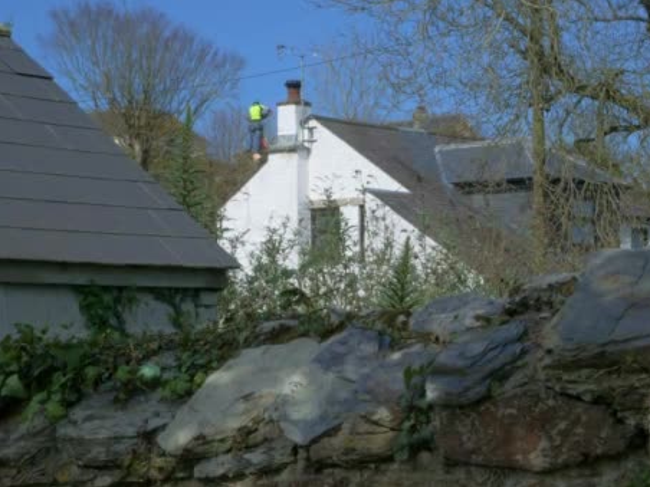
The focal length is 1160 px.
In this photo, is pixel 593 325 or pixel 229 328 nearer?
pixel 593 325

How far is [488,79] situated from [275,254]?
2486 millimetres

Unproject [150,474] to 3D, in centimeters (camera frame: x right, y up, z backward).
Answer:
(-68, -90, -449)

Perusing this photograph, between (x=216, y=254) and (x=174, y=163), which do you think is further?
(x=174, y=163)

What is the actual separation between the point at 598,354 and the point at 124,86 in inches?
1307

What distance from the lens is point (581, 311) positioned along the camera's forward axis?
3.66 metres

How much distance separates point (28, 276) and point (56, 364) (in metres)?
2.23

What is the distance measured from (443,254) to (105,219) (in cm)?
313

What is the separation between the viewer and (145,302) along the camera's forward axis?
25.6 feet

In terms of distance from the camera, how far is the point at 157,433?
4550mm

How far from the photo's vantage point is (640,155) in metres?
10.3

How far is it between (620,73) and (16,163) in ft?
18.1

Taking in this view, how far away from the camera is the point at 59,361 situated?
16.3 ft

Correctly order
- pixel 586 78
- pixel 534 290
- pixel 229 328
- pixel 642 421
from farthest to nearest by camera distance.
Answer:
1. pixel 586 78
2. pixel 229 328
3. pixel 534 290
4. pixel 642 421

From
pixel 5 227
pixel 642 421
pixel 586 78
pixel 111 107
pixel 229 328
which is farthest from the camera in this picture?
pixel 111 107

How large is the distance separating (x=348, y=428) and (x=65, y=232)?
12.4 feet

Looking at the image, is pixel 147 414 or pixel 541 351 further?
pixel 147 414

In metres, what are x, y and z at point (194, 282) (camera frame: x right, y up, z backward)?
(-0.89, -0.26, -7.91)

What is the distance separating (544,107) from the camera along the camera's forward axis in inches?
415

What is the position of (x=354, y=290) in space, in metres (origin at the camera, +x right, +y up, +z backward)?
(0.24, -0.38, -9.24)

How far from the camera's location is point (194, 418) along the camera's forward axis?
14.6 feet

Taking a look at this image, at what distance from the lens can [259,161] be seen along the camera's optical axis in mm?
29032

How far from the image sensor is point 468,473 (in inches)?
147
